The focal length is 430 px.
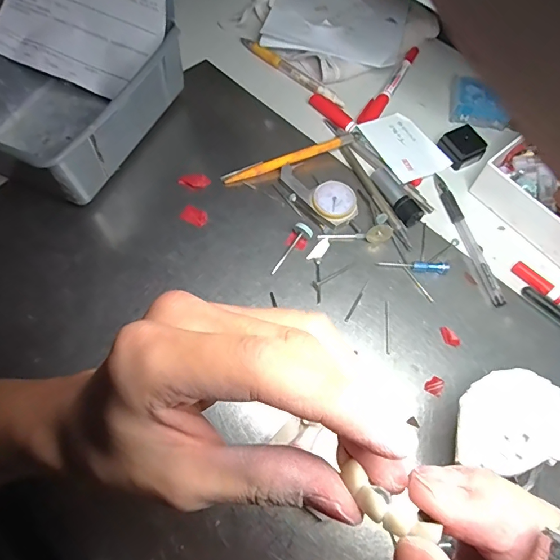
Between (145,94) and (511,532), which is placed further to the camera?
(145,94)

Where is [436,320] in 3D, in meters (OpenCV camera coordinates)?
(0.124, 0.032, 0.343)

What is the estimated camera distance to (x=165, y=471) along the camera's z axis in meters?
0.139

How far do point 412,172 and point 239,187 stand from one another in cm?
16.0

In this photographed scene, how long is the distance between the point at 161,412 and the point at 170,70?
36.1cm

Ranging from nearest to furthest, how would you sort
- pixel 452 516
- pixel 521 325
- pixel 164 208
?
pixel 452 516 → pixel 521 325 → pixel 164 208

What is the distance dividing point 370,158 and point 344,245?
0.098 metres

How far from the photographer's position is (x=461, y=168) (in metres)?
0.416

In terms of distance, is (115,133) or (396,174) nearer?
(115,133)

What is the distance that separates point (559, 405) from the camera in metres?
0.261

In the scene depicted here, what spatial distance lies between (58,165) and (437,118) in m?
0.357

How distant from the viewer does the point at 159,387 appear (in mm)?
122

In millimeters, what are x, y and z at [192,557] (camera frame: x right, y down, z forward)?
(-55, 173, 270)

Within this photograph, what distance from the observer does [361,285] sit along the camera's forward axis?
35.3cm

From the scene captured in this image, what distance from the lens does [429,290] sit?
1.162 ft

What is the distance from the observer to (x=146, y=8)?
0.383 m

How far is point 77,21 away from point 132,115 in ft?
0.432

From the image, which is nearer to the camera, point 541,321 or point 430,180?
point 541,321

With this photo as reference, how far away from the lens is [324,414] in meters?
0.110

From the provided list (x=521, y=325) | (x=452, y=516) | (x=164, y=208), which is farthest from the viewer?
(x=164, y=208)

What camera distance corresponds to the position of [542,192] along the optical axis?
0.377 m

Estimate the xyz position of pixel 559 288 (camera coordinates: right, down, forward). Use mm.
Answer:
(227, 7, 353)

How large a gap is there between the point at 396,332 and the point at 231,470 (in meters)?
0.229
